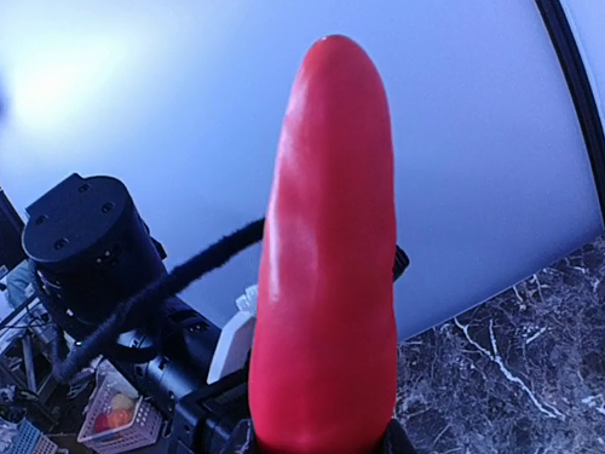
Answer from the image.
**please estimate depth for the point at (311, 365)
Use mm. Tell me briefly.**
In camera coordinates, the point at (311, 365) has a depth of 74 mm.

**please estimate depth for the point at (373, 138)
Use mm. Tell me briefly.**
In camera coordinates, the point at (373, 138) has a depth of 76 mm.

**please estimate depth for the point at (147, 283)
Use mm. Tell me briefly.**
In camera coordinates, the point at (147, 283) has a depth of 187 mm.

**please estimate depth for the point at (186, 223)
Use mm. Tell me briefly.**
In camera coordinates, the point at (186, 223) has a depth of 679 mm.

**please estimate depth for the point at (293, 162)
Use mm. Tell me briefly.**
In camera coordinates, the point at (293, 162) has a depth of 76 mm.

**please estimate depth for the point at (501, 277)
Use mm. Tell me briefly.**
In camera coordinates, the point at (501, 277) has a depth of 702 mm.

